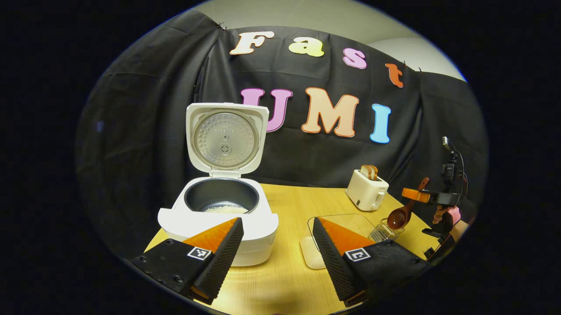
> How far back from the lens is pixel (213,222)?
Somewhere near 19.3 cm.
> Let me know the depth of pixel (291,116).
Pixel (291,116) sits about 74.2 cm away.
> Please tell me the depth of pixel (382,120) as seen from the camera.
About 65.4 cm from the camera.
> When you look at this picture and think about how far things are from the camera, which would you say is nearer, pixel (191,248) or pixel (219,210)?
I'd say pixel (191,248).
> Pixel (361,189) closer than 120 cm to the lens?
yes
> If I drew a straight line from pixel (382,120) to pixel (213,222), how long would it be?
That's roughly 94.3 cm.
> 30 cm: is pixel (302,220) farther than that from the camera?
yes
